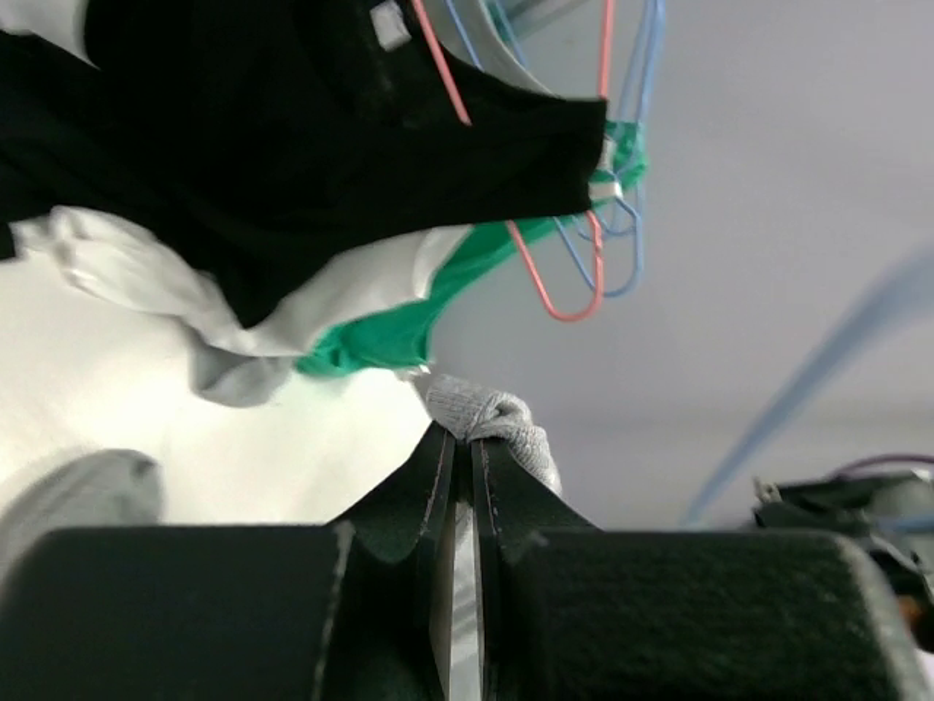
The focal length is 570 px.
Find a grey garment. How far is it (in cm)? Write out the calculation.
Pixel: (235, 380)
Opposite edges: (192, 364), (279, 388)
Size in the image = √((279 − 192)² + (388 − 364)²) = 90 px
True size ≈ 7.5 cm
Depth = focal length × true size ÷ size in the image = 570 × 7.5 ÷ 90 = 47.5 cm
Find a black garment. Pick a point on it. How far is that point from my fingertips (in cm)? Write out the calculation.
Where the fingertips would meet: pixel (464, 425), depth ≈ 14.9 cm
Black garment: pixel (286, 142), depth ≈ 38.7 cm
Ahead = object depth − fingertip depth = 38.7 − 14.9 = 23.8 cm
Right of the fingertips ≈ -12.3 cm
Down from the fingertips ≈ -16.5 cm
Distance = √(ahead² + right² + down²) = √(23.8² + (-12.3)² + (-16.5)²) = 31.5 cm
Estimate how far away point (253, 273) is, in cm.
43.8
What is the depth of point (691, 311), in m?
0.67
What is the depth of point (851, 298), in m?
0.62
